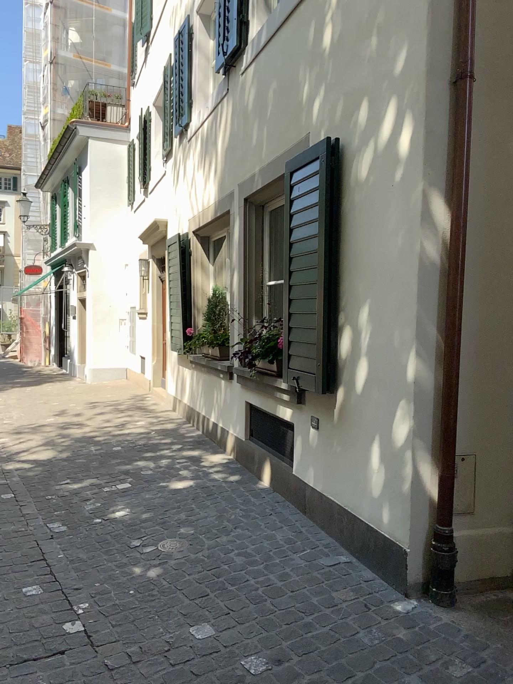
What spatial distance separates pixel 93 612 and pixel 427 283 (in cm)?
223

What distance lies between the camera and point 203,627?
256 centimetres

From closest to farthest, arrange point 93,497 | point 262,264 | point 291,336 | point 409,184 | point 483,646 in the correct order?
point 483,646, point 409,184, point 291,336, point 93,497, point 262,264

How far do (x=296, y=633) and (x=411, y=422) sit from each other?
110cm

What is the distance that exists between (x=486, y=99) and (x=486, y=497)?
1.94 meters

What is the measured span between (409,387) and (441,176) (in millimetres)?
1018

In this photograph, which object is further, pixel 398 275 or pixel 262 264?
pixel 262 264

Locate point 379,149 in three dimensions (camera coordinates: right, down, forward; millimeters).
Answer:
(641, -1002, 3008)

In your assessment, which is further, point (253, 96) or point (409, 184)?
point (253, 96)

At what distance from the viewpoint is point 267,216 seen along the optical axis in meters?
4.70

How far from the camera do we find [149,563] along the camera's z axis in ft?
10.5

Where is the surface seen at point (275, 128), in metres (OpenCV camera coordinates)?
(0.13, -1.62, 4.37)

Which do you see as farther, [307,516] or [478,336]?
[307,516]

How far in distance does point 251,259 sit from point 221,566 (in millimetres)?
2678

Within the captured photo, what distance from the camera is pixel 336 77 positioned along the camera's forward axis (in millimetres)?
3436

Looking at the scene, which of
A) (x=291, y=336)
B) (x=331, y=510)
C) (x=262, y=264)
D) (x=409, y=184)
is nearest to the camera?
(x=409, y=184)

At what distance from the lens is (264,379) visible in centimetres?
454

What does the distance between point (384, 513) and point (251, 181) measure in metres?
3.01

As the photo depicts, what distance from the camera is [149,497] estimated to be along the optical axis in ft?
14.1

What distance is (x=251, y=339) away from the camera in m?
4.71

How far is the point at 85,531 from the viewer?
12.1 ft

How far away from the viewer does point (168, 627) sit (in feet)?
8.44

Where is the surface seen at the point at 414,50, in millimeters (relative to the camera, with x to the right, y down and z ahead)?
(753, -1392, 2750)
